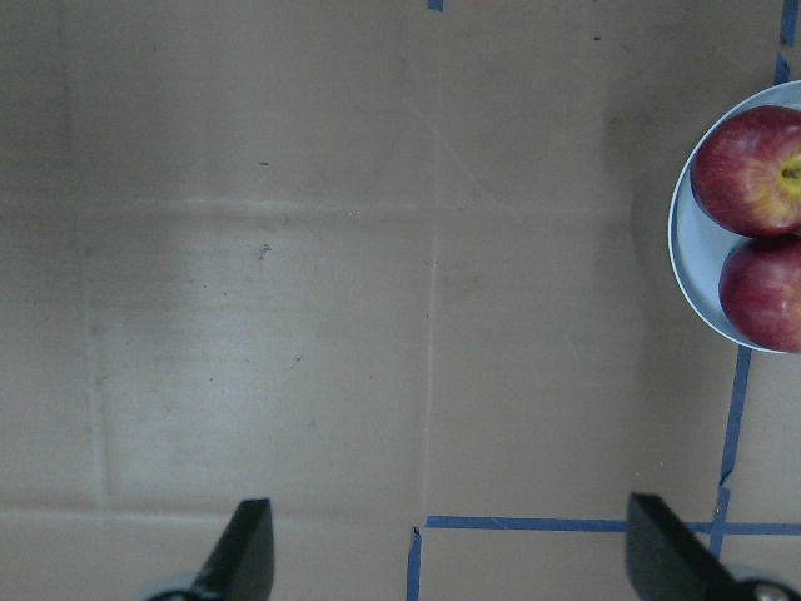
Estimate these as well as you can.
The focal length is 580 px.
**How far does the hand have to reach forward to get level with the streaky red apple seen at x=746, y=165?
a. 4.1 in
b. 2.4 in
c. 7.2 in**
c

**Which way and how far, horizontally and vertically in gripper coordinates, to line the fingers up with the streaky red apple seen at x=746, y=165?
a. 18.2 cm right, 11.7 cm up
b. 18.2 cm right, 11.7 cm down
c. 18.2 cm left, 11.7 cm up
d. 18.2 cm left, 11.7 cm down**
a

